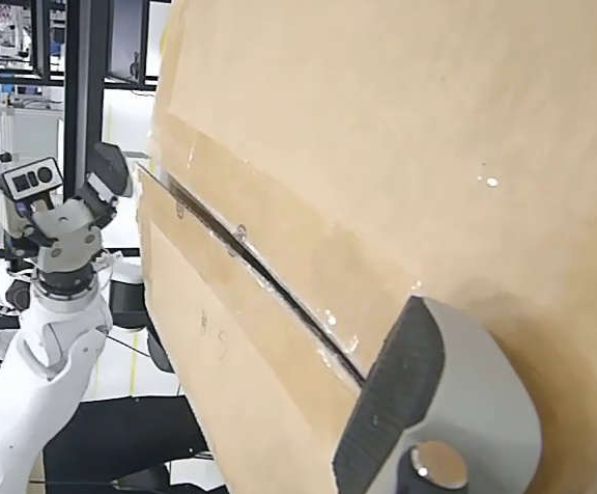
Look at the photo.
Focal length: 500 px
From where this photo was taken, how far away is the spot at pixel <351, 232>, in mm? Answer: Depth: 137 millimetres.
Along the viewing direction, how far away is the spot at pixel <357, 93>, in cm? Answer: Roughly 13.5 centimetres.
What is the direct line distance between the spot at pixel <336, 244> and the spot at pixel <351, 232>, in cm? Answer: roughly 0.7 centimetres
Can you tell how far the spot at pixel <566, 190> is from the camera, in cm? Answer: 9.1 centimetres.
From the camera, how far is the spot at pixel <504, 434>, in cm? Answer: Roughly 8.1 centimetres.
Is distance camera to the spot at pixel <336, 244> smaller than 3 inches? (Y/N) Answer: N
